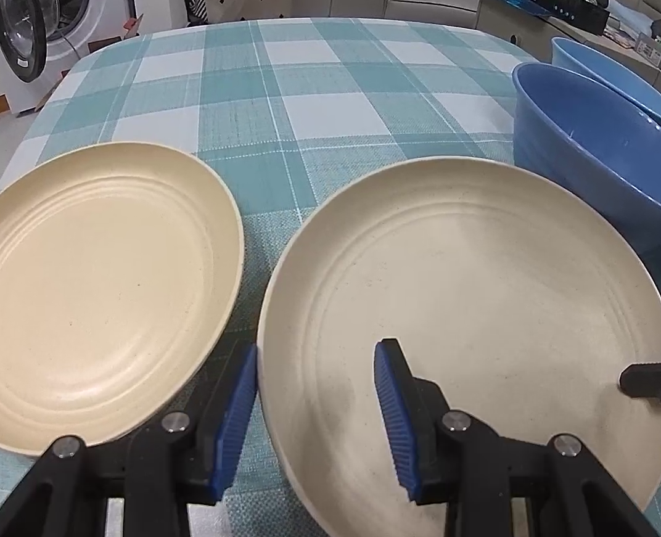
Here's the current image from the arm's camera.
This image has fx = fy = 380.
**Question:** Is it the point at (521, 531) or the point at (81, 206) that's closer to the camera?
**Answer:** the point at (521, 531)

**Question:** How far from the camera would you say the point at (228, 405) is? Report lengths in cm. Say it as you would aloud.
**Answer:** nine centimetres

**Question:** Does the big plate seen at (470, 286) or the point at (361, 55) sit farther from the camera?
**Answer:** the point at (361, 55)

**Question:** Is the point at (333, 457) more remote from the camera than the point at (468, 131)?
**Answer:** no

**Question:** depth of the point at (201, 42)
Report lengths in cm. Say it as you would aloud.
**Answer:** thirty-nine centimetres

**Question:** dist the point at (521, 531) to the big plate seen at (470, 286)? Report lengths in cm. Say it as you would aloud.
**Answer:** twelve centimetres

